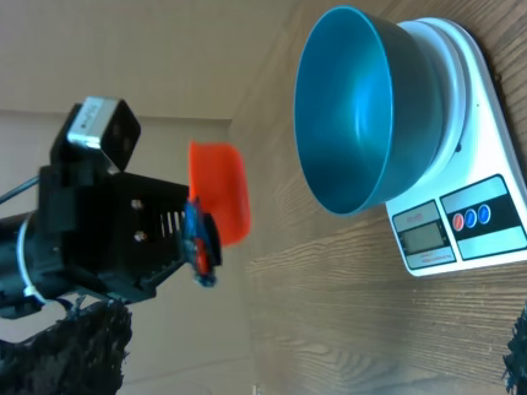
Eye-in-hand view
right of the claw: the scale at 466,222? Reply YES or NO.
YES
right of the claw: the orange scoop at 218,179? Reply YES or NO.
NO
How far past the fingertips, in the pointing direction, is the scale at 466,222? A rough figure will do. Reply in plain English.
The scale at 466,222 lies ahead of the gripper tips, along the gripper axis, by 202 millimetres.
